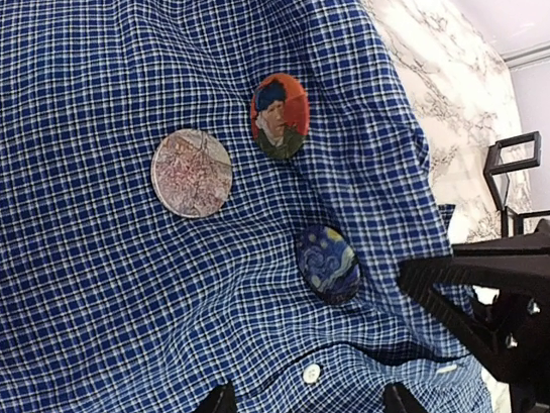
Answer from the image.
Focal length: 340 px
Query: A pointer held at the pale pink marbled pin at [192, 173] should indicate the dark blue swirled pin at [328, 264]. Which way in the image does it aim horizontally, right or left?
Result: right
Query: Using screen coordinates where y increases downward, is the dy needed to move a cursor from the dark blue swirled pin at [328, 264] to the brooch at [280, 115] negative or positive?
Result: negative
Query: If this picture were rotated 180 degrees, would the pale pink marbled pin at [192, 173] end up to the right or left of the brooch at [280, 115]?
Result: right
